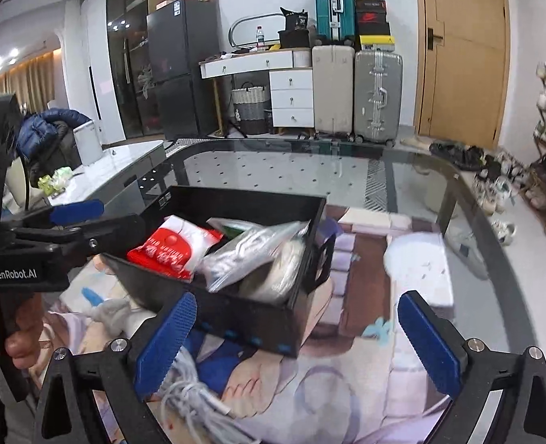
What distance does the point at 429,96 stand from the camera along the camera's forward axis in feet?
5.426

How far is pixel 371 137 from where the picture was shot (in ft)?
5.410

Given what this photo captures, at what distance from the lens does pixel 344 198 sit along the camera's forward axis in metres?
0.386

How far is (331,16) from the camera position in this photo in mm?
1255

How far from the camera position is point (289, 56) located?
153.7cm

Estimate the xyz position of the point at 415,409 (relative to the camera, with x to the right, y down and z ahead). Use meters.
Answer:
(0.098, 0.136, 0.116)

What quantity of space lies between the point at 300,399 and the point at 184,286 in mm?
113

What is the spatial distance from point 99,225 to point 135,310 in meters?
0.135

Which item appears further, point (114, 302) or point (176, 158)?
point (176, 158)

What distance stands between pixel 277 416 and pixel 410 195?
1.200 feet

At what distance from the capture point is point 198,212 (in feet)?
0.874

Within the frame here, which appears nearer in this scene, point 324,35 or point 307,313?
point 307,313

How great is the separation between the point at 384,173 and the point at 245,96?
71.21 inches

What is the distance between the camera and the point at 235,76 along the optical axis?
2.202 m

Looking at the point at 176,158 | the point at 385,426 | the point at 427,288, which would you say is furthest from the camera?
the point at 176,158

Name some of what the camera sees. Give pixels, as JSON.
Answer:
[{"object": "clear bag", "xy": [254, 247]}]

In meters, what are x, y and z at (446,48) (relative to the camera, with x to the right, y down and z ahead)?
(1.421, -1.503, 1.313)

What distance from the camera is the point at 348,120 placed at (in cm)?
168.8
